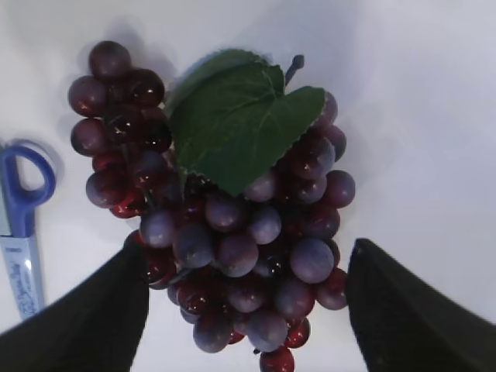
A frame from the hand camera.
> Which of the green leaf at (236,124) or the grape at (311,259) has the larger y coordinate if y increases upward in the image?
the green leaf
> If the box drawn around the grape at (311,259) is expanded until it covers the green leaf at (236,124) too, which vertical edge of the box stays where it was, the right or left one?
right
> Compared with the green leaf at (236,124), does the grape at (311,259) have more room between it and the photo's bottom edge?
no
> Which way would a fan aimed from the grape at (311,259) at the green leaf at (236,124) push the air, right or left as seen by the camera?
left
